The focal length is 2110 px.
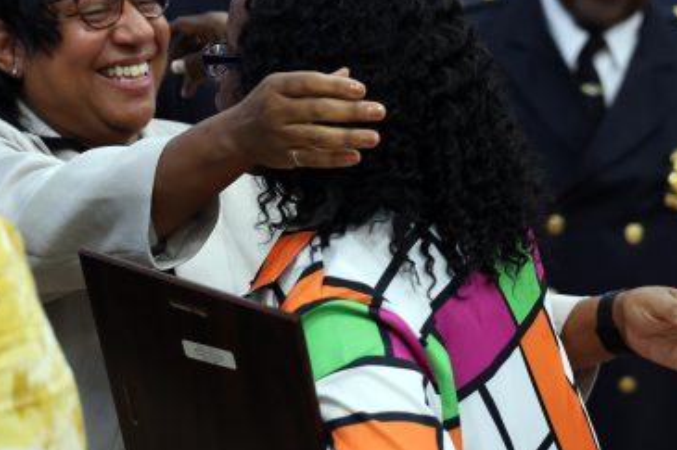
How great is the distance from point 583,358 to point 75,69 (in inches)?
28.5

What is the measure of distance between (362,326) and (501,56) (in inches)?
97.3

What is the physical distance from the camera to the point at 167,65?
9.62 feet

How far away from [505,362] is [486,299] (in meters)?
0.07

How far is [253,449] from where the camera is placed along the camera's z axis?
214cm

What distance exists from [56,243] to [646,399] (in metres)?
1.94

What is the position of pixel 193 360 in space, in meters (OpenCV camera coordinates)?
(-0.15, 0.14, 2.18)

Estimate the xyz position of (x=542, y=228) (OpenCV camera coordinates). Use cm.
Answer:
(24, 0, 250)

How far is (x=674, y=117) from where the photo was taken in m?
4.23

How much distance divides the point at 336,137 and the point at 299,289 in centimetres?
16

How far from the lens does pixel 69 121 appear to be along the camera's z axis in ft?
8.80

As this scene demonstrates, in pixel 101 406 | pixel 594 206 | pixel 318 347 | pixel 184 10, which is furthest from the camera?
pixel 594 206

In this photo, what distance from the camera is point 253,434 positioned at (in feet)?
6.98

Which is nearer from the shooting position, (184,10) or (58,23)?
(58,23)

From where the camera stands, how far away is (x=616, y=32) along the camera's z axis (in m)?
4.49

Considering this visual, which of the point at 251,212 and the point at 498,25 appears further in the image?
the point at 498,25

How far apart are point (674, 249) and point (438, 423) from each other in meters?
2.14

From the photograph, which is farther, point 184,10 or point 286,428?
point 184,10

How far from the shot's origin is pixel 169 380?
2.24 meters

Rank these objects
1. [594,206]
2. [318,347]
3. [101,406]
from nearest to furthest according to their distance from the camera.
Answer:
[318,347], [101,406], [594,206]

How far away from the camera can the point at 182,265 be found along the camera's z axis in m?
2.56

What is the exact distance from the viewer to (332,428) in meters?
2.03

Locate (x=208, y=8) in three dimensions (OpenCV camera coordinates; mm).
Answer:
(-214, -359, 3483)
